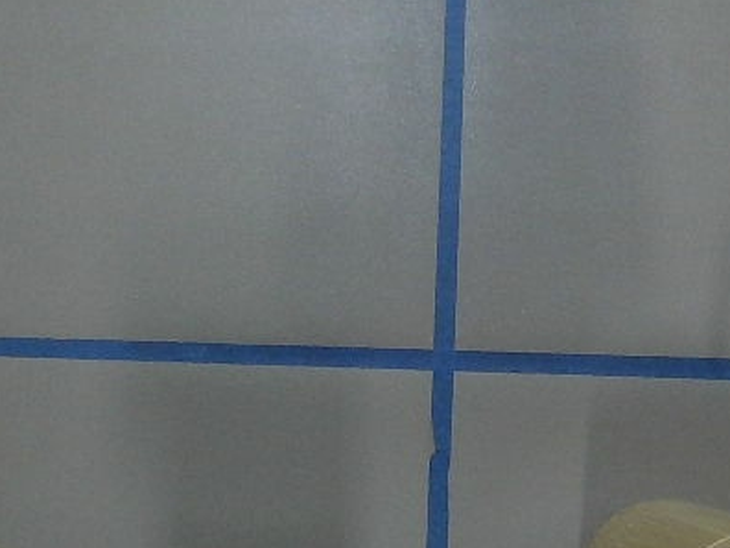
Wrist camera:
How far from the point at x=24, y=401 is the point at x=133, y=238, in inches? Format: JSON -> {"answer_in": 3.8}
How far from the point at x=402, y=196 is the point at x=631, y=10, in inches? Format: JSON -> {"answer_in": 5.7}
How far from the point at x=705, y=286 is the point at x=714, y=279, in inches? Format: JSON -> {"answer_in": 0.2}
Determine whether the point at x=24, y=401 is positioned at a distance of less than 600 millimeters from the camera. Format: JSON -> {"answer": true}
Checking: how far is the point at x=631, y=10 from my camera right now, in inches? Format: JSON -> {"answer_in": 16.8}
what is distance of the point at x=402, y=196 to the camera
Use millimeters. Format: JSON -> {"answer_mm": 421}
